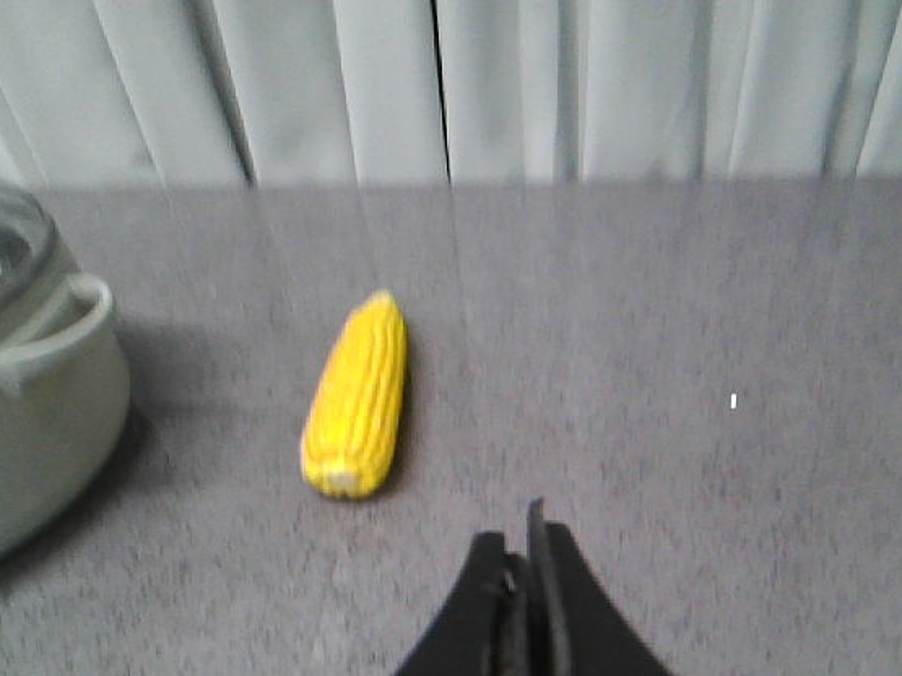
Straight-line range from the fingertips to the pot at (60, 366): 0.369 m.
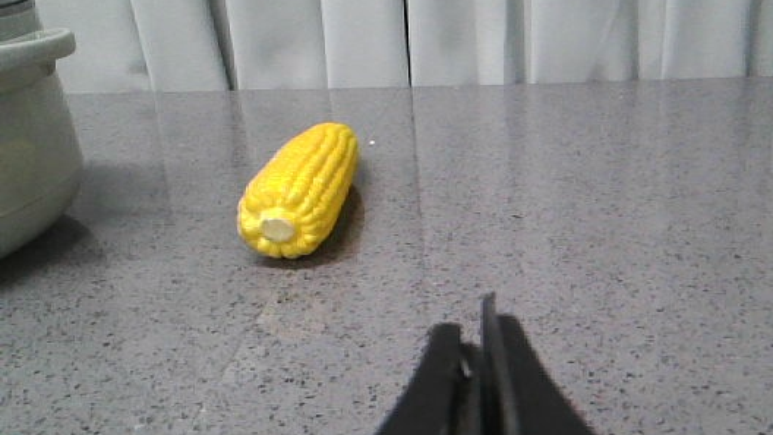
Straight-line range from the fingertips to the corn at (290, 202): 0.275 m.
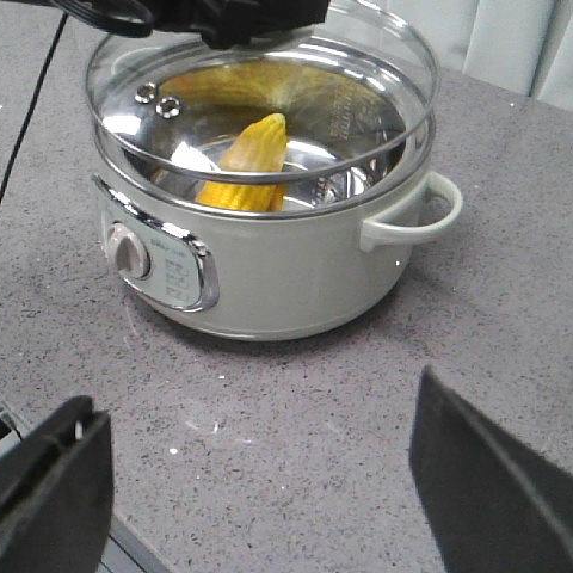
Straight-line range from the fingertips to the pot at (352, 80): 0.408 m.
